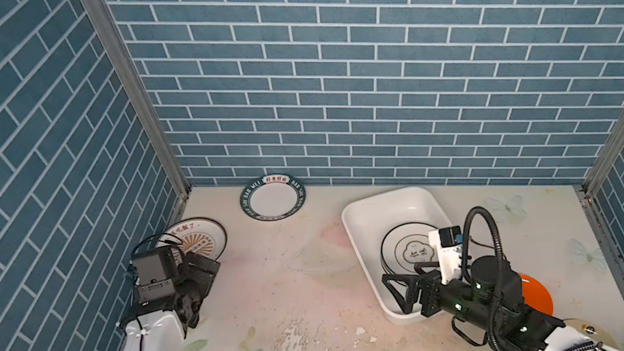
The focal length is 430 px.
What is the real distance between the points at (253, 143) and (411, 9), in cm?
54.3
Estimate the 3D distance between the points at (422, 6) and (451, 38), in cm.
9.7
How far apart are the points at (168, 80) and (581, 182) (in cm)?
116.9
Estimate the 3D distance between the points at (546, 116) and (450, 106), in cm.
25.8
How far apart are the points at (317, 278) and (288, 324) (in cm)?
14.0
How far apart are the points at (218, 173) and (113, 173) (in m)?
0.333
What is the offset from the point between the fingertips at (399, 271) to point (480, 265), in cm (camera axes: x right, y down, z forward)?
10.9, -2.5, -15.6
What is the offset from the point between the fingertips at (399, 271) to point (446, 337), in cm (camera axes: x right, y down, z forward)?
11.4, 16.5, 16.7
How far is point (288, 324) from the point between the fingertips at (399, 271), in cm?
33.4
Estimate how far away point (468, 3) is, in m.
0.887
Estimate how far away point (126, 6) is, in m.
0.896
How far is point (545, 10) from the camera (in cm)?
90.2
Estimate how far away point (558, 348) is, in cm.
56.4
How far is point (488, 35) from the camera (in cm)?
94.4
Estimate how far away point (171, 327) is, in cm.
58.8
